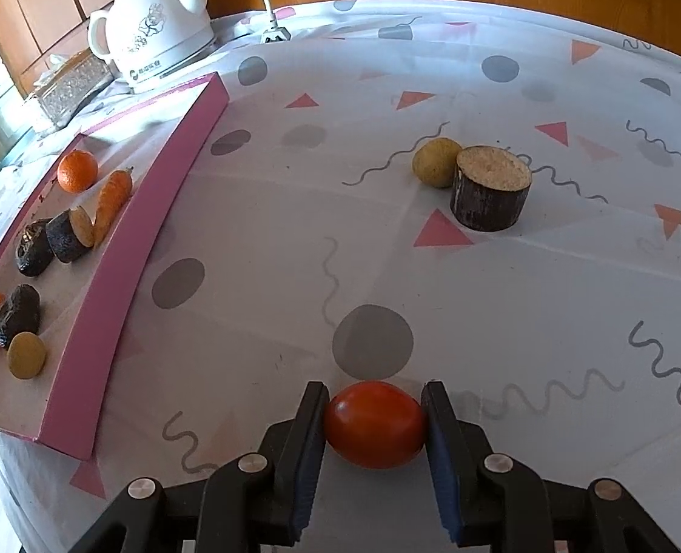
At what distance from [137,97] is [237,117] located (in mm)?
225

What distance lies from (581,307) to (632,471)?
2.78 inches

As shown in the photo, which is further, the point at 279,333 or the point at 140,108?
the point at 140,108

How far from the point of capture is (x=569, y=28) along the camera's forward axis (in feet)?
0.894

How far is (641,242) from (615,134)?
0.106 meters

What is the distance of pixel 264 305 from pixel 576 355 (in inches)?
5.10

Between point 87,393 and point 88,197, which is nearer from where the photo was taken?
point 87,393

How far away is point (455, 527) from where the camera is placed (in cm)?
5.9

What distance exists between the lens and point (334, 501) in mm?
105

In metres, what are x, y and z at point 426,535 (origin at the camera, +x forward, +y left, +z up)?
(0.093, -0.025, -0.080)

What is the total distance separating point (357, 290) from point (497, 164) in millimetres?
86

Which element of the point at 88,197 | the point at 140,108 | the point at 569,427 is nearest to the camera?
the point at 569,427

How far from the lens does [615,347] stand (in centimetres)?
11.7

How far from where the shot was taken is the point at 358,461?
0.099 m

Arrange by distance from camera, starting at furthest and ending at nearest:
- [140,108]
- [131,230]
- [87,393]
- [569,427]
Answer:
[140,108], [131,230], [87,393], [569,427]

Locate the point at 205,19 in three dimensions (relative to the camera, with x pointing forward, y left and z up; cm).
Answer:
(41.0, 19.7, 36.1)

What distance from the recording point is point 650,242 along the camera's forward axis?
13.9cm

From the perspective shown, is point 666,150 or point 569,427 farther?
point 666,150

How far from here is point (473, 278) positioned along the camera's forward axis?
0.149 meters

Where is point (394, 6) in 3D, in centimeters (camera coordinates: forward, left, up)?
(34.9, -5.4, 31.5)

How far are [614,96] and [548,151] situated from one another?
11.1cm

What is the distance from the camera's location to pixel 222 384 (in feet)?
0.456

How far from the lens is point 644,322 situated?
0.118m
